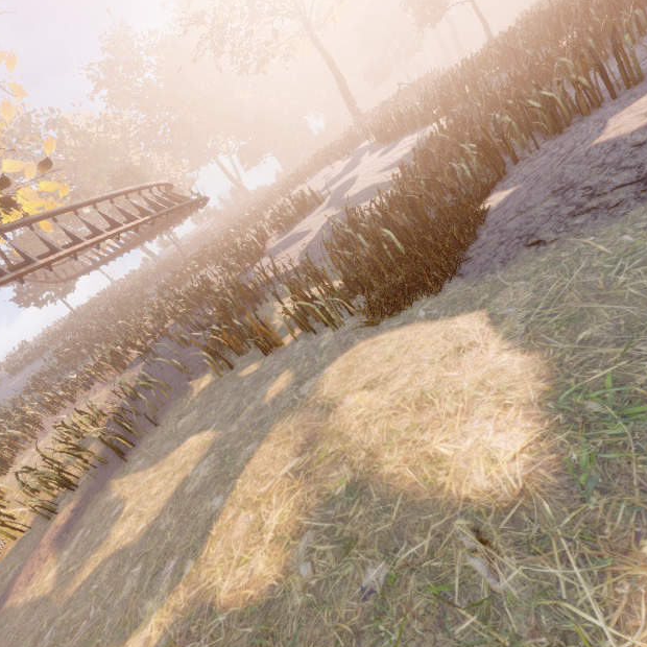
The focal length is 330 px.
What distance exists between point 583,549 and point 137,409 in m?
12.3

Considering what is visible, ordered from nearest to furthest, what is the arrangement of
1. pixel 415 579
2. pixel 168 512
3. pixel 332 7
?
pixel 415 579 < pixel 168 512 < pixel 332 7

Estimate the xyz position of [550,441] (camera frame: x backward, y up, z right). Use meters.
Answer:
(-2.27, -0.80, 1.54)

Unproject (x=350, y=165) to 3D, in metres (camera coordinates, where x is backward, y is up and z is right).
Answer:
(-22.45, 10.64, 1.80)

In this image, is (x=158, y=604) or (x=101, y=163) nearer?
(x=158, y=604)

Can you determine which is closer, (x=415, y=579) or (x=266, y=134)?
(x=415, y=579)

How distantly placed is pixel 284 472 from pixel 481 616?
8.79ft

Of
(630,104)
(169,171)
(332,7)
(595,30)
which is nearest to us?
(630,104)

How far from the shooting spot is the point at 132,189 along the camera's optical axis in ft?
52.0

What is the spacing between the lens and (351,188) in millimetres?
17294

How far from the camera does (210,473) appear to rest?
549cm

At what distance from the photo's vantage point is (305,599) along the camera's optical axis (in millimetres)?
2538

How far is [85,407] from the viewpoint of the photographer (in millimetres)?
15608

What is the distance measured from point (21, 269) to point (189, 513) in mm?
10926

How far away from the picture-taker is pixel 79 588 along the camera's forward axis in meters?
5.26

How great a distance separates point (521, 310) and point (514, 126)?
7.61 meters

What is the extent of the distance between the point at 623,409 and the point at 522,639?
146 cm

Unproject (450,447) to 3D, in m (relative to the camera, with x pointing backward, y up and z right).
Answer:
(-2.78, -1.03, 1.06)

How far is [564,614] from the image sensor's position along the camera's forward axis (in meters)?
1.59

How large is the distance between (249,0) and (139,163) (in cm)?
3166

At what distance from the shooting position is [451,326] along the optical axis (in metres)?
4.25

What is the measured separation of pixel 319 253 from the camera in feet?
42.0

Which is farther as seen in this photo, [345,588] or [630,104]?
[630,104]
